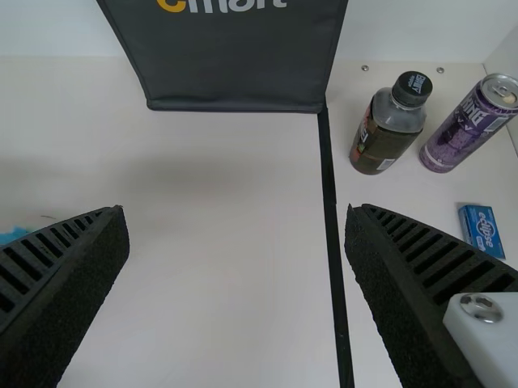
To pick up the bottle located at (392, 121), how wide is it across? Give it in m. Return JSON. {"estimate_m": 0.070}
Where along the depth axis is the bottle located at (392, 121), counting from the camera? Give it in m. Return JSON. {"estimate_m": 0.383}
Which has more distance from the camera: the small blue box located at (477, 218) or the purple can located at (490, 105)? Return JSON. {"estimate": "small blue box"}
